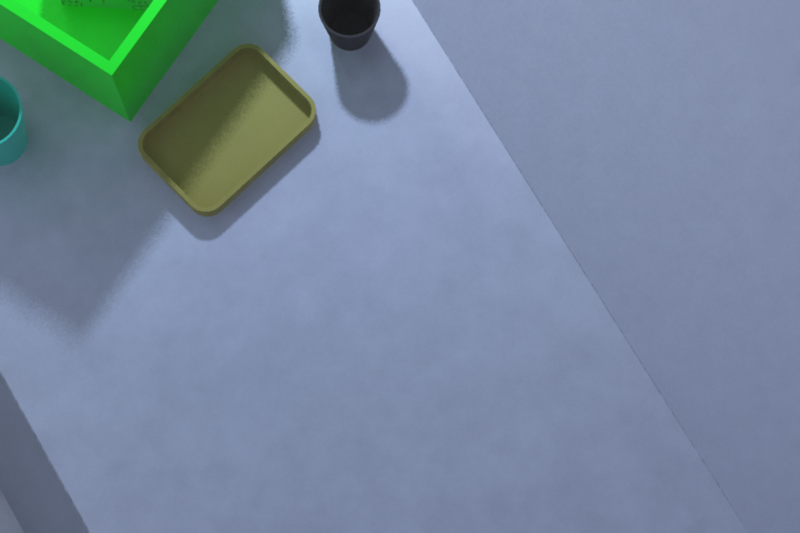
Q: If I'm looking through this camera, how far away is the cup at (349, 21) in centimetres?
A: 239 centimetres.
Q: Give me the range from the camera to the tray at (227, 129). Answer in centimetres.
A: 235 centimetres.
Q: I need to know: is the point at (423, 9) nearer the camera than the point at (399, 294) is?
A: Nope.
